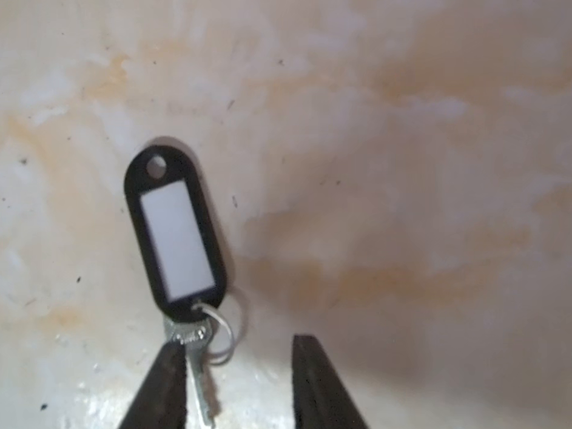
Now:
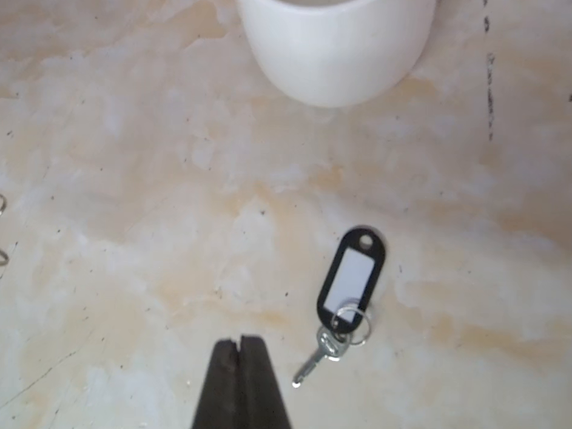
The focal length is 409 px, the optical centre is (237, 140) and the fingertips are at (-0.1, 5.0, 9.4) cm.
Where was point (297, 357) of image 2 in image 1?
[114, 369]
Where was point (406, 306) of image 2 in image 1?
[250, 259]
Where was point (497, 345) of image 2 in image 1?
[392, 290]
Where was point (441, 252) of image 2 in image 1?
[291, 159]
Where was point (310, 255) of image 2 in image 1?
[102, 213]
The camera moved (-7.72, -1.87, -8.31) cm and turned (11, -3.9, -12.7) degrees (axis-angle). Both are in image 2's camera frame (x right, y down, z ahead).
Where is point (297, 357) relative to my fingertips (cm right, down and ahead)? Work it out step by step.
In image 1: (114, 369)
Lens distortion: small
Corrected for the turn = (114, 369) rotated by (-11, 3.9, 12.7) degrees = (68, 443)
Parallax in x = 68 − 297 = -229 px
Pixels from centre = 68 − 237 = -169 px
Depth = (focal length × move right − pixels from centre × move ahead) ÷ parallax = (409 × (-7.72) − (-169) × (-8.31)) ÷ (-229) = (-3157.48 − 1404.39) ÷ (-229) = -4561.87 ÷ (-229) = 19.9 cm
Right of the camera ≈ 2.9 cm
Down from the camera ≈ 9.9 cm
From the fingertips = (right, down, depth) − fingertips = (2.9, 9.9, 19.9) − (-0.1, 5.0, 9.4) = (3.0, 4.9, 10.5) cm
Between the fingers? no
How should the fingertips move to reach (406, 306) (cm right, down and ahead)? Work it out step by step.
In image 1: (250, 259)
Lens distortion: small
Corrected for the turn = (250, 259) rotated by (-11, 3.9, 12.7) degrees = (242, 353)
Parallax in x = 242 − 406 = -164 px
Pixels from centre = 242 − 237 = 5 px
Depth = (focal length × move right − pixels from centre × move ahead) ÷ parallax = (409 × (-7.72) − 5 × (-8.31)) ÷ (-164) = (-3157.48 − (-41.55)) ÷ (-164) = -3115.93 ÷ (-164) = 19.0 cm
Right of the camera ≈ 7.9 cm
Down from the camera ≈ 7.2 cm
From the fingertips = (right, down, depth) − fingertips = (7.9, 7.2, 19.0) − (-0.1, 5.0, 9.4) = (8.0, 2.2, 9.6) cm
Between the fingers? no
